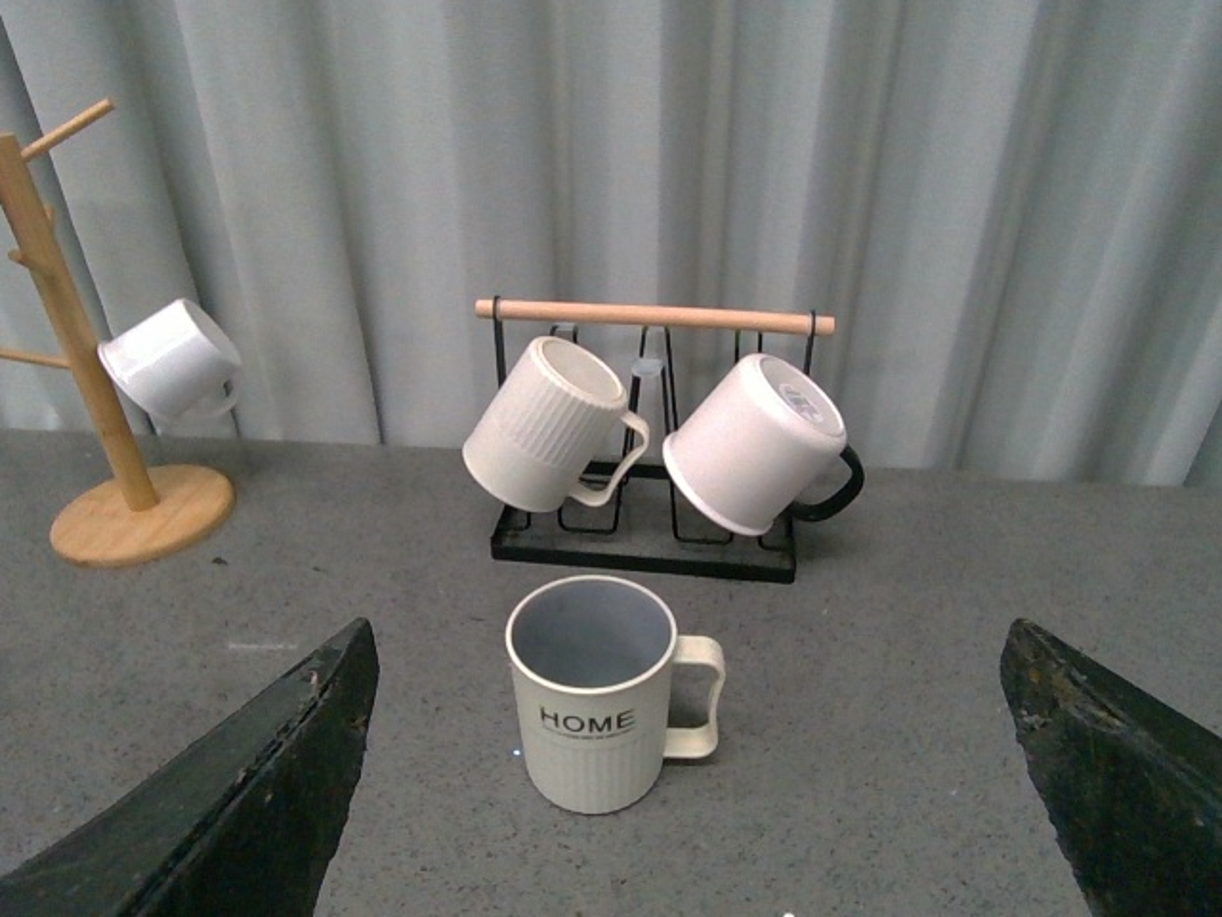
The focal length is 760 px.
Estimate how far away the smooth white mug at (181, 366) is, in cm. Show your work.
Real size ≈ 8.0 cm
Endpoints: (131, 396), (228, 339)
Apparent size = √((228 − 131)² + (396 − 339)²) = 113 px
Distance = focal length × real size ÷ apparent size = 760 × 8.0 ÷ 113 = 53.8 cm
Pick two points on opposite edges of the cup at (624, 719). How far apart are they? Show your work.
Real size ≈ 11.4 cm
Endpoints: (603, 576), (637, 799)
Apparent size = √((637 − 603)² + (799 − 576)²) = 226 px
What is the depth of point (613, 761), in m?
0.366
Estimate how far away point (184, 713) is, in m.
0.444
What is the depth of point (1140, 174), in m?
0.551
